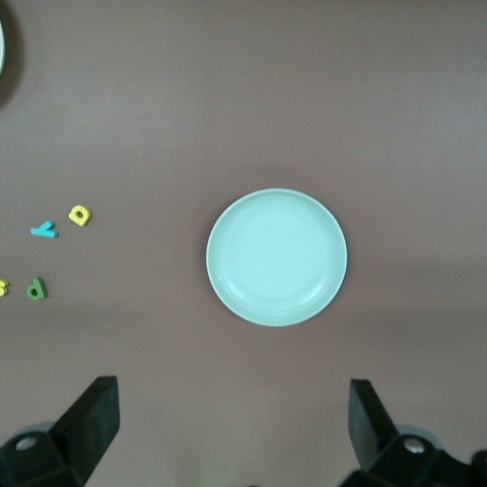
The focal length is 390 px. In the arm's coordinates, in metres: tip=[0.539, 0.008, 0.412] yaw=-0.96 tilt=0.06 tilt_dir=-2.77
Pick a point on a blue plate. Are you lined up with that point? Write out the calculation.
Blue plate: at (277, 246)
Spot straight below the gripper: (256, 237)
Gap right in the picture ~ 0.029 m
Gap up in the picture ~ -0.013 m
Picture right, in the arm's axes = (cos(yaw), sin(yaw)) = (cos(-0.96), sin(-0.96)) = (0.574, -0.819)
Picture up, in the arm's axes = (-sin(yaw), cos(yaw)) = (0.819, 0.574)
Move = gap right * picture right + gap up * picture up = 0.029 * (0.574, -0.819) + (-0.013) * (0.819, 0.574) = (0.006, -0.031) m
Target = tip + move = (0.539, 0.008) + (0.006, -0.031) = (0.545, -0.023) m
Distance to move = sqrt(0.006**2 + (-0.031)**2) = 0.032 m
Lined up (within 0.02 m)? 0.032 >= 0.02, so no
